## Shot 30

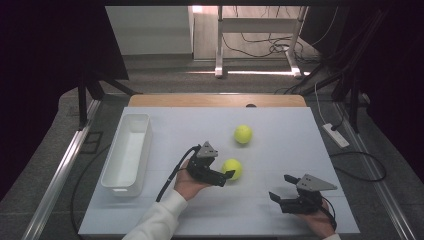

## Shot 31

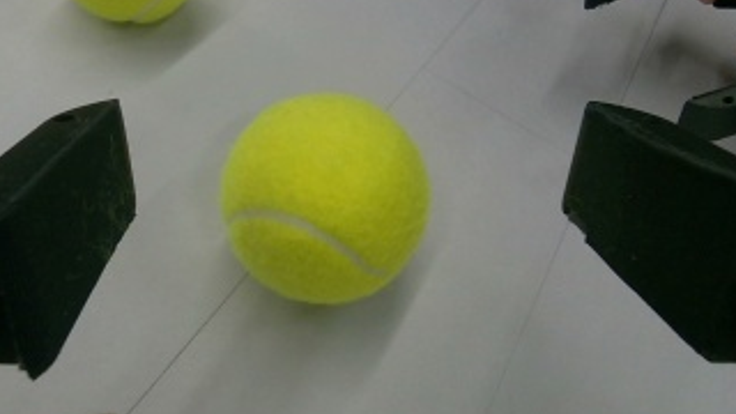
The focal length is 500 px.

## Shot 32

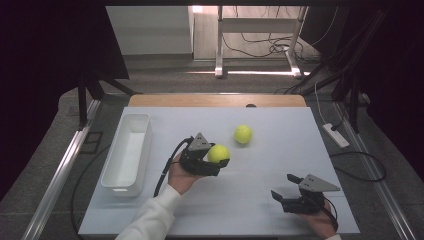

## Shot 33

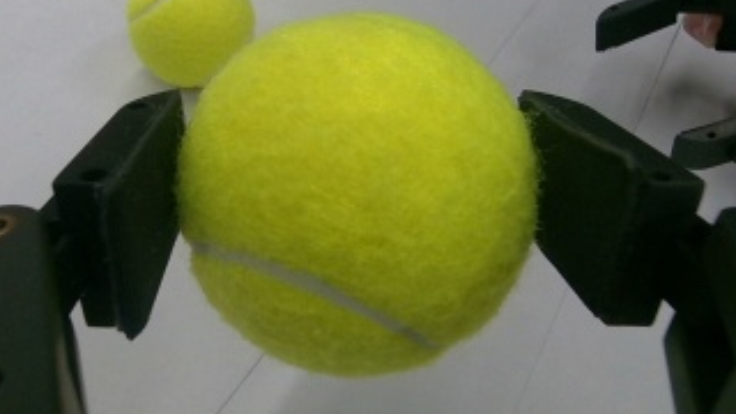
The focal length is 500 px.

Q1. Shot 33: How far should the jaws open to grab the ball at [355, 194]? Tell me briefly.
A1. Probably around 6.7 cm.

